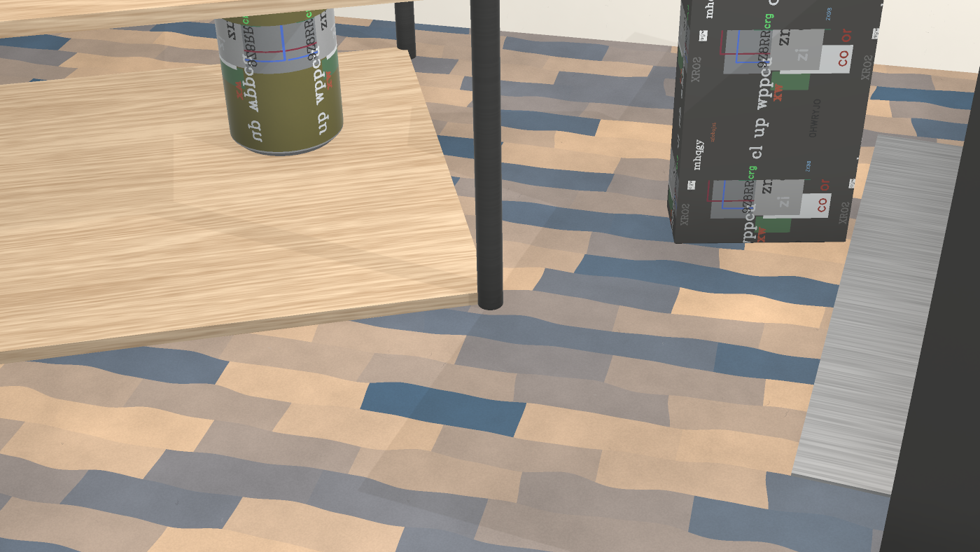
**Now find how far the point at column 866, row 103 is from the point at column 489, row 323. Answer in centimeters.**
~21.1 cm

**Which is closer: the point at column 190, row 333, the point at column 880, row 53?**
the point at column 190, row 333

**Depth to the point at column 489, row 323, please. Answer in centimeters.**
~64.2 cm

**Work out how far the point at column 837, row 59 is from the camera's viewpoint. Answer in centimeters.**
~63.8 cm

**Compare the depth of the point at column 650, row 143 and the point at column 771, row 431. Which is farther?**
the point at column 650, row 143

